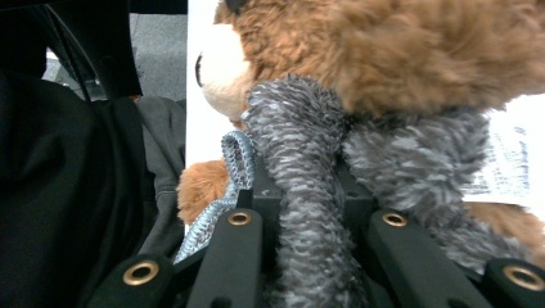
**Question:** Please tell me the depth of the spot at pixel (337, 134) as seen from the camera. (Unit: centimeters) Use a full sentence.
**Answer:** From the lens, the spot at pixel (337, 134) is about 9.4cm away.

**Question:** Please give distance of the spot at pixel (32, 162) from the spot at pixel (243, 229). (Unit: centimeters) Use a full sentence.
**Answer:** From the spot at pixel (32, 162) to the spot at pixel (243, 229) it is 26.7cm.

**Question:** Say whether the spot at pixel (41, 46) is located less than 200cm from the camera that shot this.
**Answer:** yes

